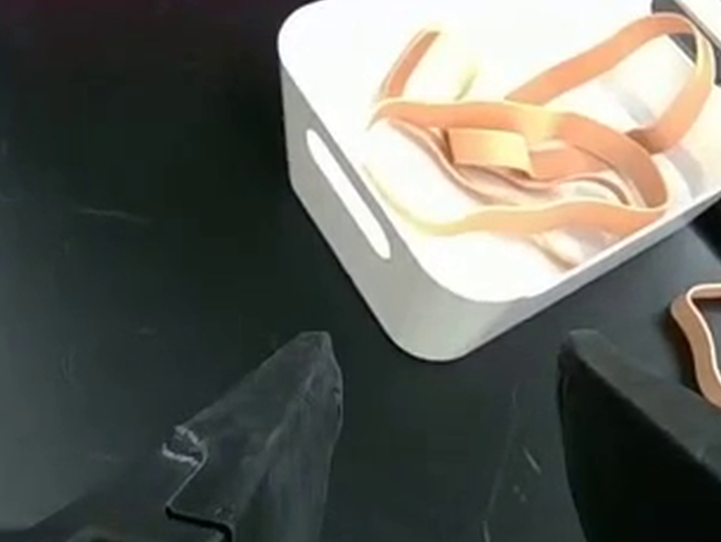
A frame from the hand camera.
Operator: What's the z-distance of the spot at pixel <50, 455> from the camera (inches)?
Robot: 11 inches
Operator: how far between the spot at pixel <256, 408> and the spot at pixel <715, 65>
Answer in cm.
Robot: 33 centimetres
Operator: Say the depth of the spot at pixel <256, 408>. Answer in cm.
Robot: 8 centimetres
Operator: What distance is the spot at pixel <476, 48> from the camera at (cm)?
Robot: 35 centimetres
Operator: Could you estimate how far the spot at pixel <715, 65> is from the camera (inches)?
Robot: 13 inches
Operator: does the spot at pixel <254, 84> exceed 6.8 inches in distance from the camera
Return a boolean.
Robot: True
